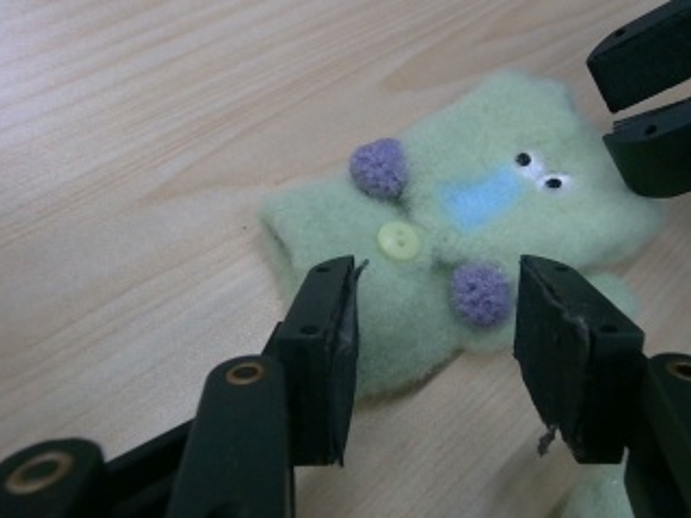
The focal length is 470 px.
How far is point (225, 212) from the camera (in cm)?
13.3
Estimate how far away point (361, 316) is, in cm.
10.8
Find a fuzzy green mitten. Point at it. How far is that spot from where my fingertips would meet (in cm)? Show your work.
Where the fingertips would meet: pixel (444, 285), depth ≈ 11.2 cm
Fuzzy green mitten: pixel (452, 236), depth ≈ 11.8 cm
Forward = object depth − fingertip depth = 11.8 − 11.2 = 0.6 cm
Right of the fingertips ≈ 0.3 cm
Down from the fingertips ≈ -1.2 cm
Straight-line distance = √(forward² + right² + down²) = √(0.6² + 0.3² + (-1.2)²) = 1.4 cm
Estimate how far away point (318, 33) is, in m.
0.170
